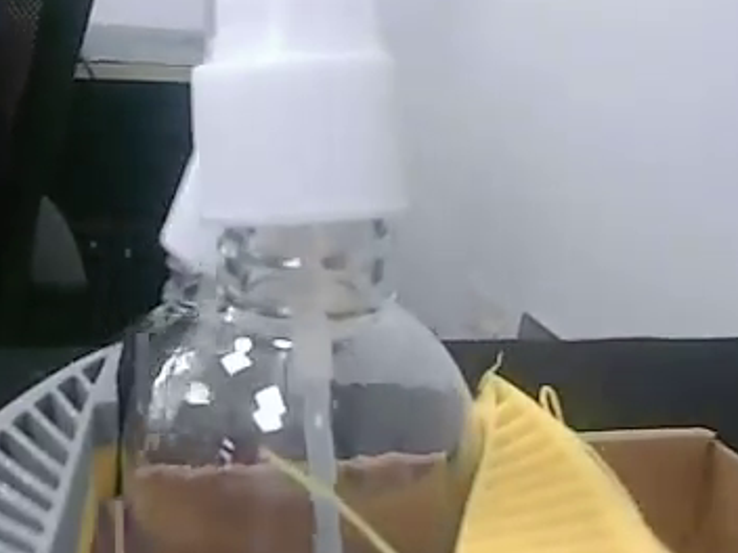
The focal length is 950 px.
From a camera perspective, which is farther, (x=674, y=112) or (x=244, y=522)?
(x=674, y=112)

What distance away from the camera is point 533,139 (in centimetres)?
135.4

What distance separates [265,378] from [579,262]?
119.5 centimetres

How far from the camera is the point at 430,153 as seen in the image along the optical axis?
166.1 cm

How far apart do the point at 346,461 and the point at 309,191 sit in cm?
3.0

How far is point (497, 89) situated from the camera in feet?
4.700

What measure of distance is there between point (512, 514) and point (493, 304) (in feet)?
4.554

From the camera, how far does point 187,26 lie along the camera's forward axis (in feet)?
5.708

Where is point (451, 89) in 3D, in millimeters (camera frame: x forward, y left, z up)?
(1579, -136, 308)

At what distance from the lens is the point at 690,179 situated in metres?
1.059

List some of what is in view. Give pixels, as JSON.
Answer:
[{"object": "upright clear bottle", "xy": [288, 493]}]

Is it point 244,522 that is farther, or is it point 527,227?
point 527,227

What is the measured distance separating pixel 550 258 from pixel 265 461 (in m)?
1.250

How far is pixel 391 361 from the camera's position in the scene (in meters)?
0.113

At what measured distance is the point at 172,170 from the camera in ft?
5.458

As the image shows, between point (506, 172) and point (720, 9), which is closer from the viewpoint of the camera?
point (720, 9)

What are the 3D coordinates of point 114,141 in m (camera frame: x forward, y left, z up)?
(1.642, 0.450, 0.238)

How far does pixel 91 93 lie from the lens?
63.35 inches
